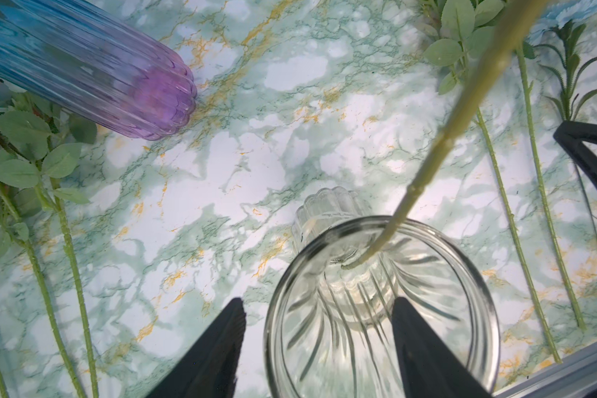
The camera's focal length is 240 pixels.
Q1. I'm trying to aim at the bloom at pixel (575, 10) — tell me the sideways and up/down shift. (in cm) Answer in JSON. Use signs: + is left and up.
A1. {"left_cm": -30.4, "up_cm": 11.8}

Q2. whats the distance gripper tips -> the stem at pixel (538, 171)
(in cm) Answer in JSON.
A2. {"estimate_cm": 37.6}

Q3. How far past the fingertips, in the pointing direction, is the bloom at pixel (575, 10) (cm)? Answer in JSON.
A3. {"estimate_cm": 26.9}

